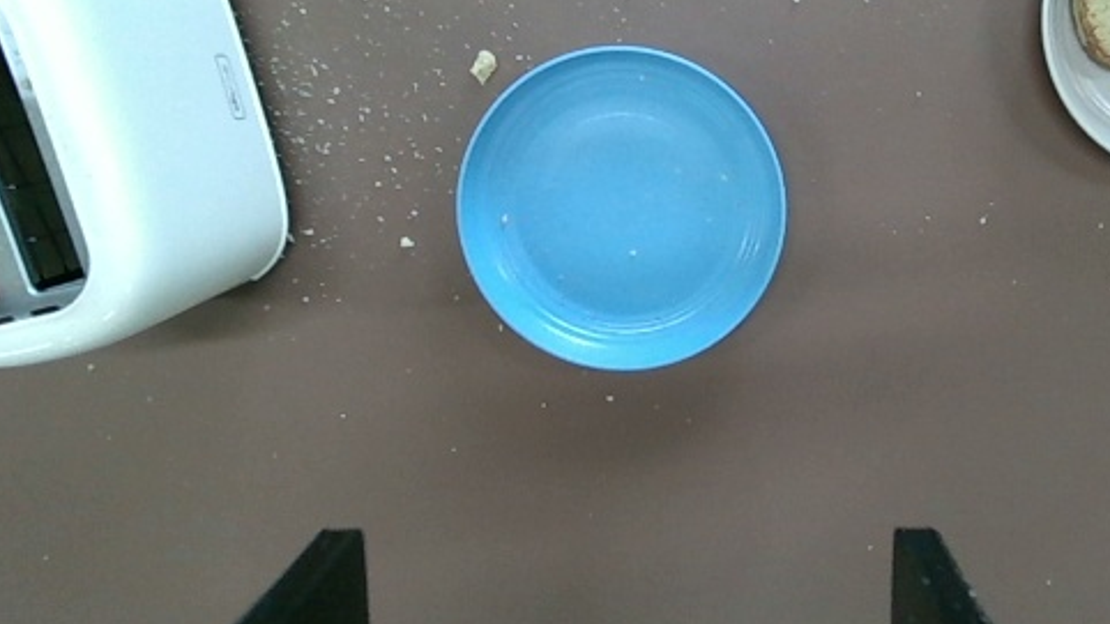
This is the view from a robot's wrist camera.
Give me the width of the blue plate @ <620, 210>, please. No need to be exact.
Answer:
About 20 cm
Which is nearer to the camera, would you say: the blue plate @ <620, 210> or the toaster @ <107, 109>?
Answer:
The toaster
